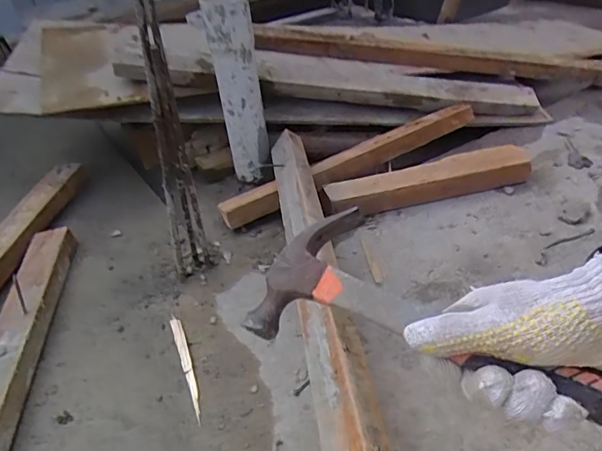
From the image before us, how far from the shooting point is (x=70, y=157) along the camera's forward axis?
125.9cm

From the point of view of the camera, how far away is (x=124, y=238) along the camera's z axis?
2.931 ft

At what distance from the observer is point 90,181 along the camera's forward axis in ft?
3.476

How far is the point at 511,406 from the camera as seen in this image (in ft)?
0.967

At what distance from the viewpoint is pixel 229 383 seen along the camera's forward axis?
0.611 meters

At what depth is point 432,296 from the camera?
0.691 m

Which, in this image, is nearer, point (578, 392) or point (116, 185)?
point (578, 392)

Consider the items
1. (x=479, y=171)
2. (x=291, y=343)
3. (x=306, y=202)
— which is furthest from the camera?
(x=479, y=171)

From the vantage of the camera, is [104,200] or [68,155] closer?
[104,200]

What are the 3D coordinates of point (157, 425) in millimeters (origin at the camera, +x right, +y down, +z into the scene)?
(-168, 235, 578)

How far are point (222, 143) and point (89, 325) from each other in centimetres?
51.5

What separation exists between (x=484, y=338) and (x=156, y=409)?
44.4 cm

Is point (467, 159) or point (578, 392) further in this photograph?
point (467, 159)

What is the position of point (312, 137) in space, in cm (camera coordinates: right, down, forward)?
(2.4, -18.6, 102.5)

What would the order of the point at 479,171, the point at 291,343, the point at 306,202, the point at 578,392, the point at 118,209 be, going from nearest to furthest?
1. the point at 578,392
2. the point at 291,343
3. the point at 306,202
4. the point at 479,171
5. the point at 118,209

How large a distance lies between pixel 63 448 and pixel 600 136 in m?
1.080

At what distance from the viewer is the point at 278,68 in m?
0.969

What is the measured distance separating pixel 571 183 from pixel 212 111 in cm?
70.4

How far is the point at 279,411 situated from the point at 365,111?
2.107 ft

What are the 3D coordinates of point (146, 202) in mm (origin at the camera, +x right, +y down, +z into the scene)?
(-315, -48, 1013)

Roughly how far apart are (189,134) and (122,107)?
0.468ft

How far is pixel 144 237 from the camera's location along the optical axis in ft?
2.917

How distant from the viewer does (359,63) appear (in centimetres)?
106.1
